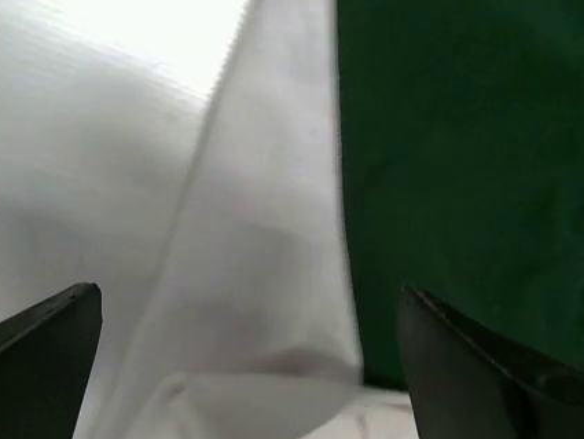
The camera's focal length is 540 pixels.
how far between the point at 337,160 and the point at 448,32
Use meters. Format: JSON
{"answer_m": 0.07}
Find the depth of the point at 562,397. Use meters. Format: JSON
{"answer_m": 0.07}
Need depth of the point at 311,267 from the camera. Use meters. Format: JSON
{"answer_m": 0.24}
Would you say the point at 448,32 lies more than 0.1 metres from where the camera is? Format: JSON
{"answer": true}
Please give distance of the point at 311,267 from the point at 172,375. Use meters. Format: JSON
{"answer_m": 0.08}
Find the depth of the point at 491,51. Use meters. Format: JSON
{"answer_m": 0.23}
